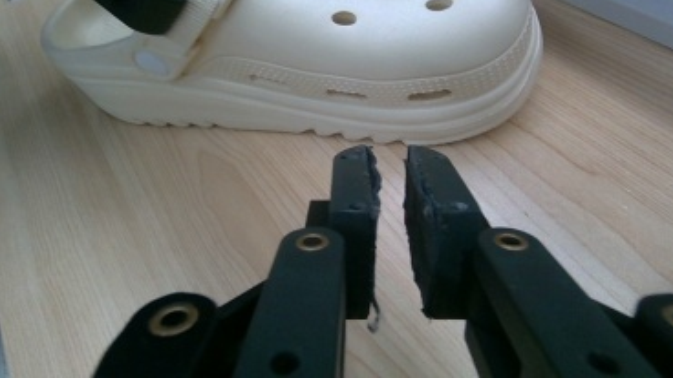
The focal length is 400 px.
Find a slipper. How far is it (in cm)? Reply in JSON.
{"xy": [357, 39], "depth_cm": 16.4}
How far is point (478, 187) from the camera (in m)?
0.18
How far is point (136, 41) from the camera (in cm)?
18.5
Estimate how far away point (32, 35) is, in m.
0.32
